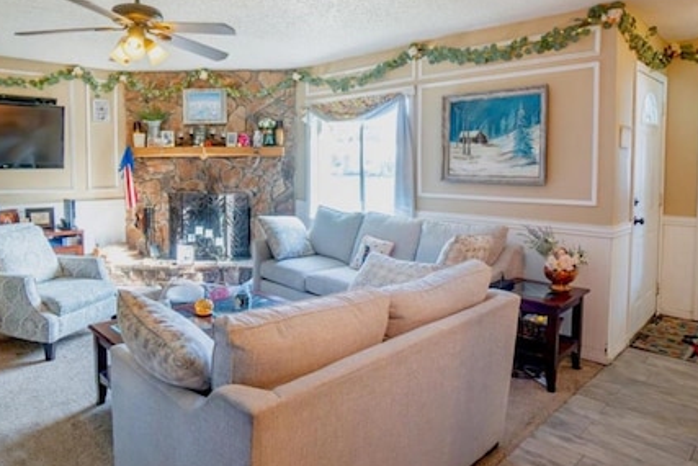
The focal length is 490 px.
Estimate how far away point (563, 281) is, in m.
3.23
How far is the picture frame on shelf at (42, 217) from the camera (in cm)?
521.9
